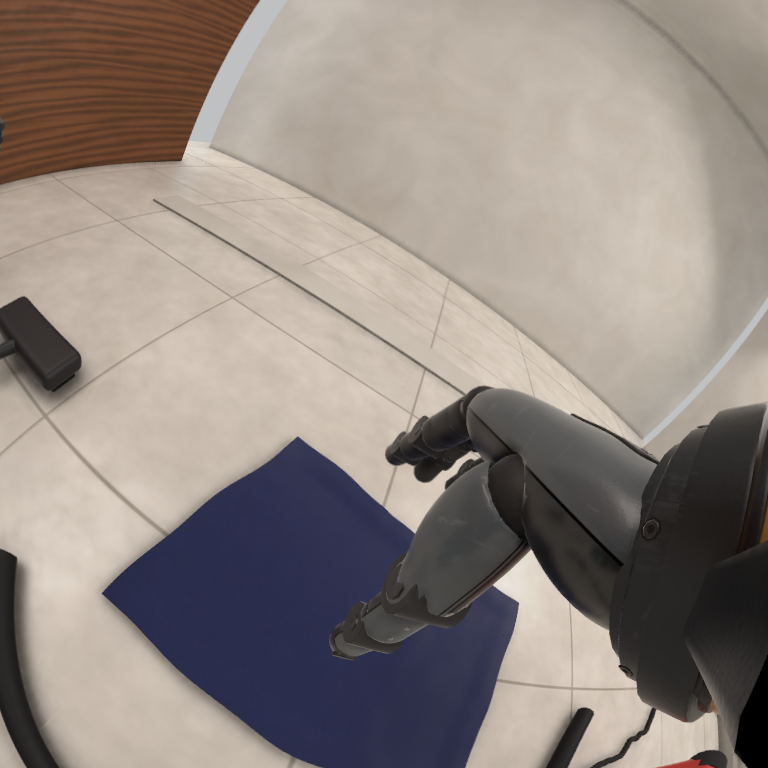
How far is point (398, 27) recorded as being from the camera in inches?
45.79

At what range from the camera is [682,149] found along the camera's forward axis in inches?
42.35

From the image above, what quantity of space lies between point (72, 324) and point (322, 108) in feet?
6.403

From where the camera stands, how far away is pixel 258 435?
19.68 inches

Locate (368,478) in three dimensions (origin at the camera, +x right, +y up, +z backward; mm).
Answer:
(-26, -161, -556)

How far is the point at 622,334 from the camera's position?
1.794 meters

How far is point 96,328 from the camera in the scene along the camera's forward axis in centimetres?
43.8

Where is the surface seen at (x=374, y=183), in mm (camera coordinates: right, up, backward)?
(-56, 1189, -1743)

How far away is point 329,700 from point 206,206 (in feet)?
4.618

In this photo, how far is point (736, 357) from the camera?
134.2 cm

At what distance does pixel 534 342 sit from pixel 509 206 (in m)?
0.867

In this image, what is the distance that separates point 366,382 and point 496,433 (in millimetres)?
658

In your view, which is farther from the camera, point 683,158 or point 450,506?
point 683,158

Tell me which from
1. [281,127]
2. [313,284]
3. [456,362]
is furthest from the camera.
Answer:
[281,127]

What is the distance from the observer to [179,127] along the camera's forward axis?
3.585 ft

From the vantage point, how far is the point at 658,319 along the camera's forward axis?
5.458 ft

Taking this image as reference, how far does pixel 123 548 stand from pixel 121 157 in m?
1.614

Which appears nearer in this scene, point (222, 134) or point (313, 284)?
point (313, 284)

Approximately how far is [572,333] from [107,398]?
2245 mm

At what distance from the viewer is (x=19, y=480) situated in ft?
0.729

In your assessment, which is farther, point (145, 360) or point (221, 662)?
point (145, 360)

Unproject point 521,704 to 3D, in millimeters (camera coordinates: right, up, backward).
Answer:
(224, -522, -332)

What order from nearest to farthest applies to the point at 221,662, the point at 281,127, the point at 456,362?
the point at 221,662
the point at 456,362
the point at 281,127
